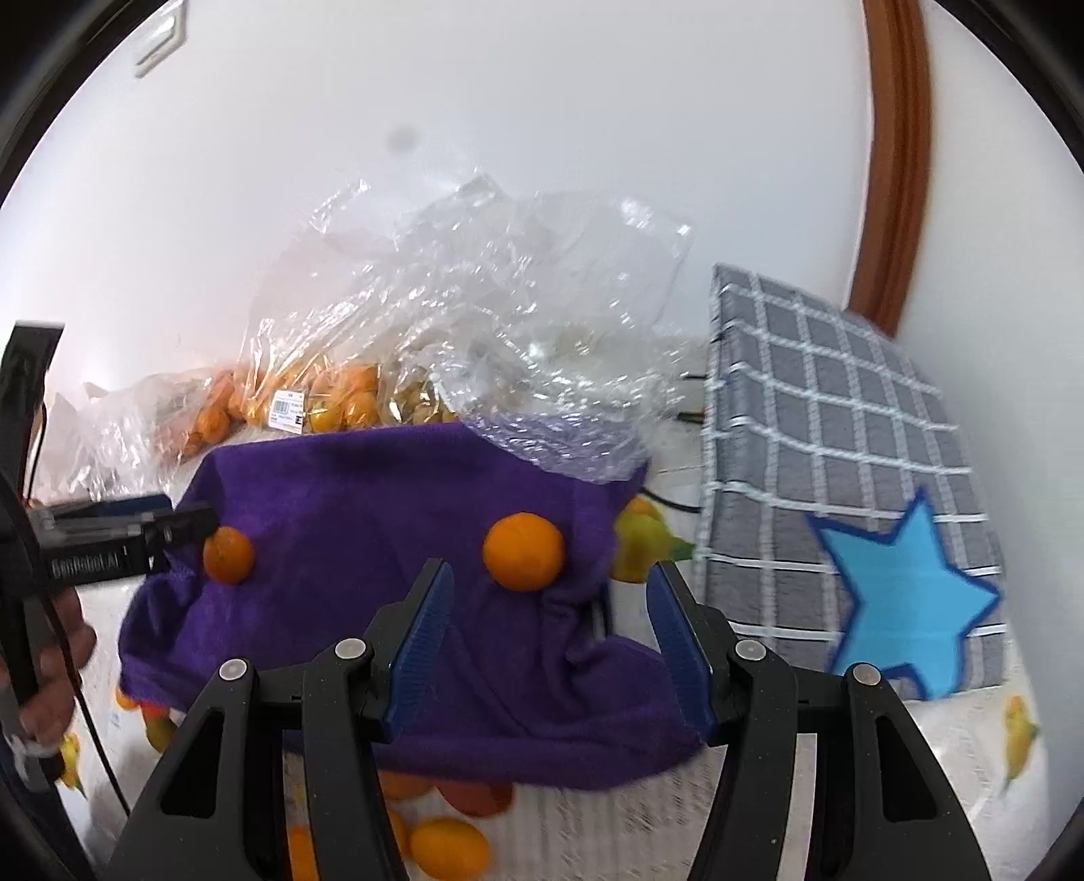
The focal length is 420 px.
Query: Taking error as where the robot ended minus where it should be, in image x increasing rightward: if it should be at the blue star but ended at the orange seen at [525, 545], is the error negative or positive? Answer in JSON.
Result: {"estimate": "negative"}
Query: Making a two-panel strip of the orange seen at [525, 545] and the blue star arranged as they are in the photo, which panel goes on the right, the blue star or the orange seen at [525, 545]? Answer in JSON.
Result: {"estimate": "the blue star"}
Query: To keep a napkin apart from the purple towel seen at [344, 518], which side of the photo, left or right, should it be placed on? Answer in JSON.
Result: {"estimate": "right"}
Query: Moving sideways, through which edge could the purple towel seen at [344, 518] leave the frame after the shorter trip: left or right? Answer in JSON.
Result: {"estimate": "left"}
